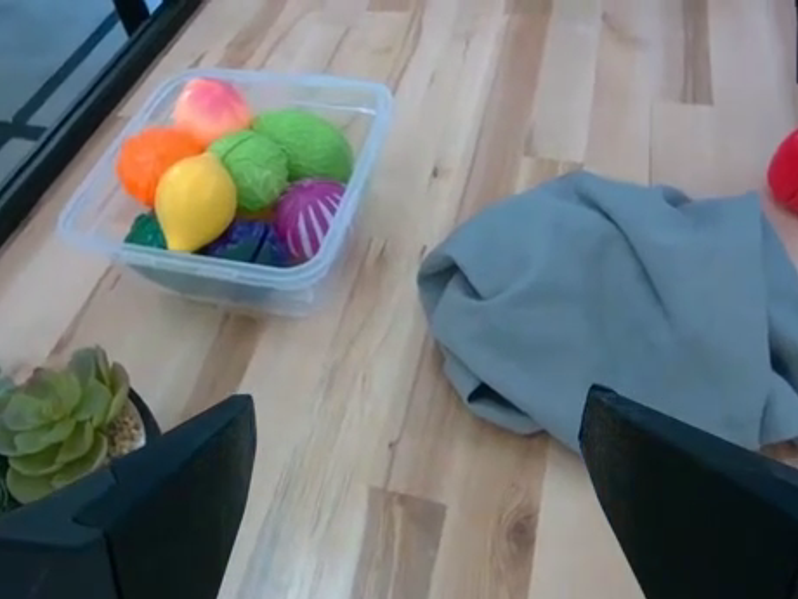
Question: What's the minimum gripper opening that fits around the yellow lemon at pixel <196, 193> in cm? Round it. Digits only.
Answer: 5

